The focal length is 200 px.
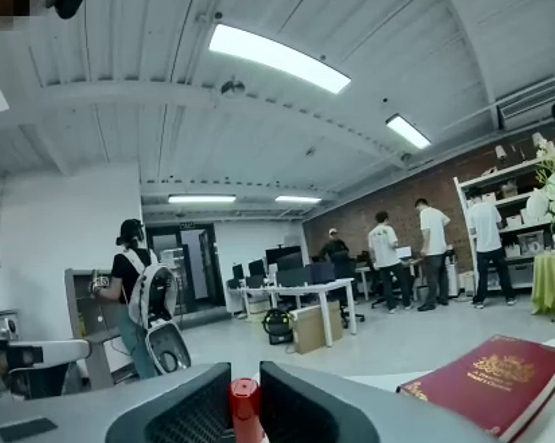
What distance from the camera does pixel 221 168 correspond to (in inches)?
133.00

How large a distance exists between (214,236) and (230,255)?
588mm

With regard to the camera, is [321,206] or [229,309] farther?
[321,206]

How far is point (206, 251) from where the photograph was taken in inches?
180.20

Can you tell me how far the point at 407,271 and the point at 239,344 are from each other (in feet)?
10.944

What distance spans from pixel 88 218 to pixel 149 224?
220.4 centimetres

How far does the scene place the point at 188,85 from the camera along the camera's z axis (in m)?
1.751

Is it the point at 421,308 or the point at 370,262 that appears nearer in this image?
the point at 421,308

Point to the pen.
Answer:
(246, 438)

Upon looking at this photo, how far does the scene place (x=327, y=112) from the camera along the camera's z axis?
2636mm

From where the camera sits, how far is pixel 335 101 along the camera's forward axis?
2.452 metres

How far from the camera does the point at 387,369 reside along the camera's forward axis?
140.8cm

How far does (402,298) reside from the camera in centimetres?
308.6

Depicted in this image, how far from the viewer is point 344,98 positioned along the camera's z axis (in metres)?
2.424

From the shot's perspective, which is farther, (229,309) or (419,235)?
(229,309)

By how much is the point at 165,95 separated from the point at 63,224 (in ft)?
6.308

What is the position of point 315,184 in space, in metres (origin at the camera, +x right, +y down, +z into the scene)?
(0.898, -0.887, 4.950)

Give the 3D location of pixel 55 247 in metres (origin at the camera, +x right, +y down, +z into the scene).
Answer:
(-2.573, 0.168, 1.540)
